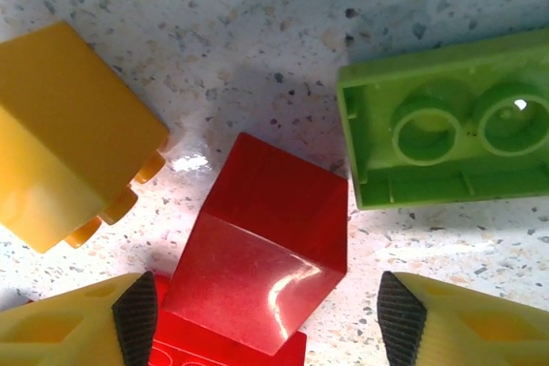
[request] If the image is rotated 180 degrees, which side of the green brick at (455, 143) does the studded red brick at (217, 356) end up on: left or right?
[reply] right
[request] Dragging a cursor across the photo from the right edge to the left edge, which would it pass first, the red cube at (260, 254) or the green brick at (455, 143)?
[reply] the green brick
[request] Shifting the studded red brick at (217, 356) which way, left or right in the camera view, would widen the horizontal gap between it and the yellow brick at (50, 134)?
[reply] right
[request] If a robot misplaced the red cube at (260, 254) onto the yellow brick at (50, 134)'s location, which direction in the image fixes it, right or left?
[reply] right
[request] If a ripple spread out evenly in all directions from the camera, which object would it pass first, the red cube at (260, 254) or the studded red brick at (217, 356)?
[reply] the red cube
